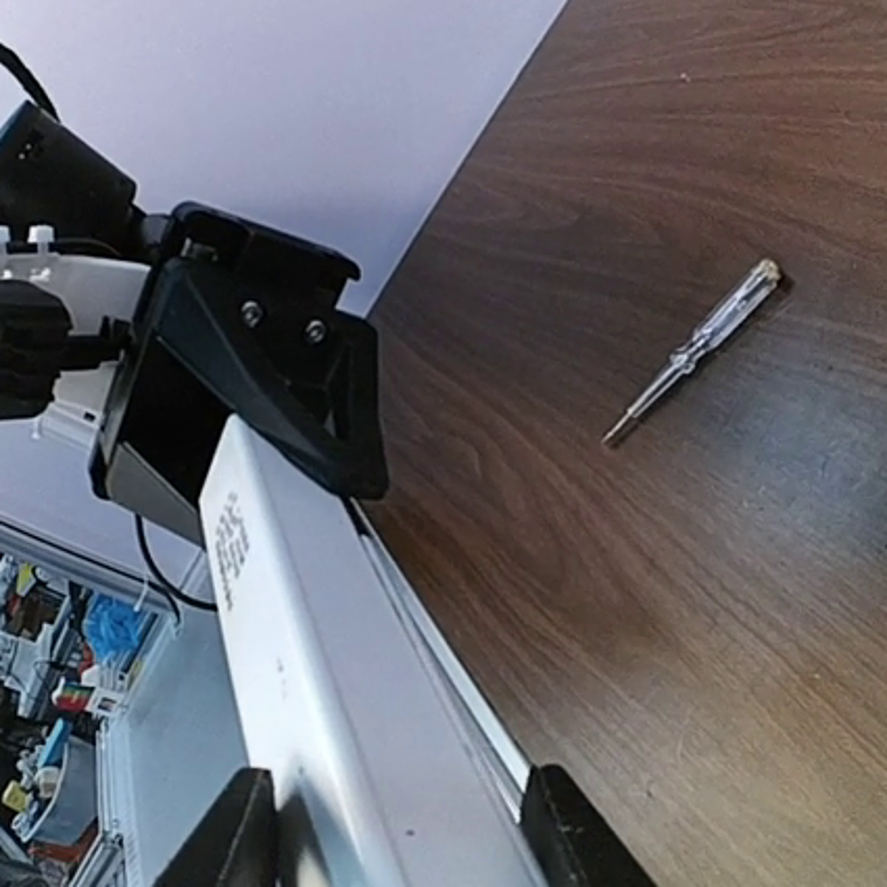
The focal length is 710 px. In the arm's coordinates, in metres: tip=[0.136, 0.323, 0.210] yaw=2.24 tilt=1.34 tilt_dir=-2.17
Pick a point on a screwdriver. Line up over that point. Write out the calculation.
Screwdriver: pixel (693, 355)
Spot straight below the gripper: (862, 827)
Error right in the image: about 0.003 m
Error up in the image: about 0.236 m
Image right, in the arm's axes = (cos(yaw), sin(yaw)) = (cos(2.24), sin(2.24)) = (-0.620, 0.784)
Image up, in the arm's axes = (-sin(yaw), cos(yaw)) = (-0.784, -0.620)
Move = error right * image right + error up * image up = 0.003 * (-0.620, 0.784) + 0.236 * (-0.784, -0.620) = (-0.187, -0.144) m
New position = tip + move = (0.136, 0.323) + (-0.187, -0.144) = (-0.051, 0.179) m
Length of the move = sqrt((-0.187)^2 + (-0.144)^2) = 0.236 m
Lined up before moving (within 0.02 m)? 0.236 >= 0.02, so no
